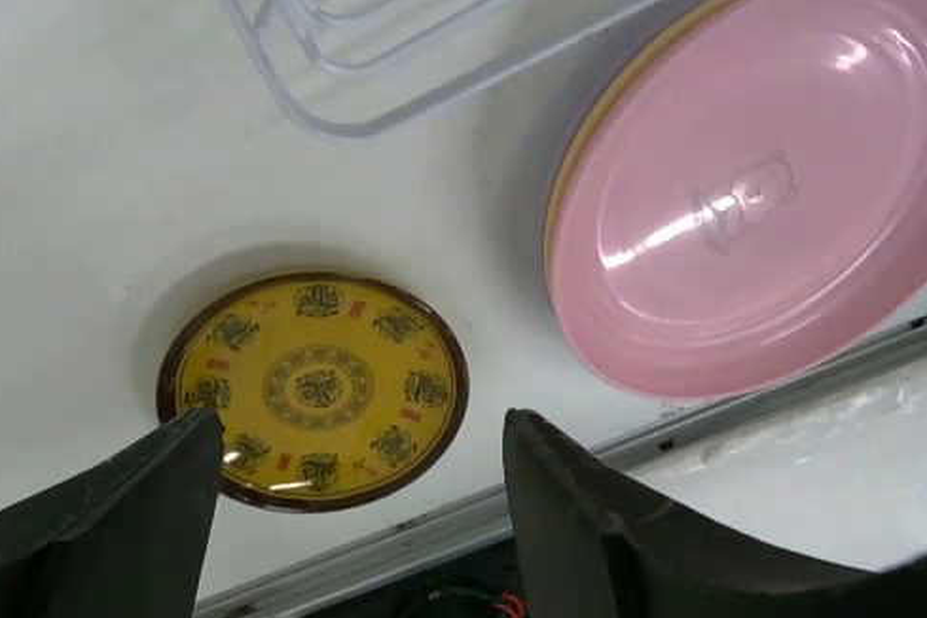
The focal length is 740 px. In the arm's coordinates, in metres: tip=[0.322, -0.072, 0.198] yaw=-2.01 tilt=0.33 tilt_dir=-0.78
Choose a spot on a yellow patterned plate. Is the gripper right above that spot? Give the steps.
Yellow patterned plate: pixel (315, 387)
Spot straight below the gripper: (319, 142)
Offset right in the picture ≈ -0.008 m
Offset up in the picture ≈ -0.125 m
Picture right, in the arm's axes = (cos(yaw), sin(yaw)) = (cos(-2.01), sin(-2.01)) = (-0.425, -0.905)
Picture up, in the arm's axes = (-sin(yaw), cos(yaw)) = (0.905, -0.425)
Move = offset right × picture right + offset up × picture up = -0.008 × (-0.425, -0.905) + (-0.125) × (0.905, -0.425) = (-0.110, 0.060) m
Target = tip + move = (0.322, -0.072) + (-0.110, 0.060) = (0.212, -0.012) m
Length of the move = √((-0.110)² + 0.060²) = 0.125 m
Lined up (within 0.02 m)? 0.125 ≥ 0.02, so no
